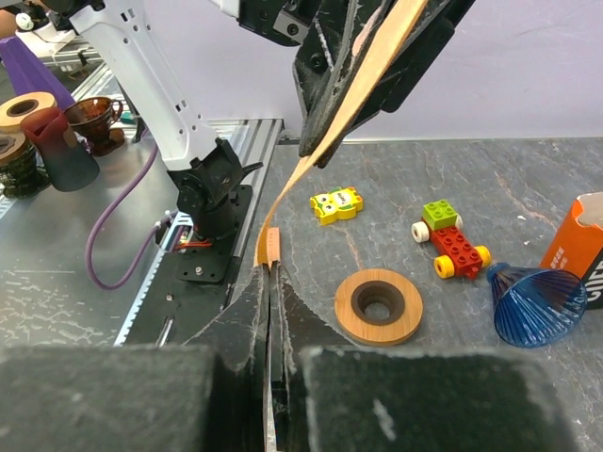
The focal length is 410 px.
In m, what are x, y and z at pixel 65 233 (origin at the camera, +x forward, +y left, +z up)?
(0.649, 0.392, -0.012)

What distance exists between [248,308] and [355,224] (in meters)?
0.512

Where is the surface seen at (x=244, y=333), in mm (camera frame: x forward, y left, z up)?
(83, 12, -22)

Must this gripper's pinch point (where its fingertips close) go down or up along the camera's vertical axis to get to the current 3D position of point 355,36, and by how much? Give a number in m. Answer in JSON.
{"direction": "up", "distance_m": 0.089}

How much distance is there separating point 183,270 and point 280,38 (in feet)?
1.177

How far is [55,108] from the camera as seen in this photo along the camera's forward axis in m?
0.689

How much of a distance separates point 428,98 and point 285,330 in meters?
0.753

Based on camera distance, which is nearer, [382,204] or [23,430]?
[23,430]

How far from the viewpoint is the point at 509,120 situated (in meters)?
0.764

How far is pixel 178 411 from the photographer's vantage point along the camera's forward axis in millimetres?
30

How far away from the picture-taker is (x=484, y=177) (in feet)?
2.114

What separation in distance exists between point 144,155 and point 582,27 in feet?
2.511

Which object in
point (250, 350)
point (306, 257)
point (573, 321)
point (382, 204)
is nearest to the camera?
point (250, 350)

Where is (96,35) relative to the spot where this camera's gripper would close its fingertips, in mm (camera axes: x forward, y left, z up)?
(245, 194, 209)

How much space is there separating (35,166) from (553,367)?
853mm

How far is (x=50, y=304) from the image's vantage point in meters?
0.547

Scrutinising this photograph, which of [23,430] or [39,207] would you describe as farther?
[39,207]

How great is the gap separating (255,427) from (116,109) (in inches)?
38.60

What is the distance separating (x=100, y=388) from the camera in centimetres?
3.1

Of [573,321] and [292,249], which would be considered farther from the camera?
[292,249]

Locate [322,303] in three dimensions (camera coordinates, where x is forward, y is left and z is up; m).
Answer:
(0.514, -0.026, -0.098)

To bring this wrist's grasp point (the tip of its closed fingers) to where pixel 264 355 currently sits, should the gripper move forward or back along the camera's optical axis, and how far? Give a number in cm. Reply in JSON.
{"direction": "back", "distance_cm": 7.6}

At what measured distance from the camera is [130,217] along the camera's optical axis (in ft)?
2.172

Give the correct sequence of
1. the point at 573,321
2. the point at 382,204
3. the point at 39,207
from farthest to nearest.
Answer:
the point at 39,207, the point at 382,204, the point at 573,321

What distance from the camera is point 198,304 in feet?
1.721

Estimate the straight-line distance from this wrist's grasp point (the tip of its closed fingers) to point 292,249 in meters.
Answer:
0.433

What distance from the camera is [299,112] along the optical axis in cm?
81.4
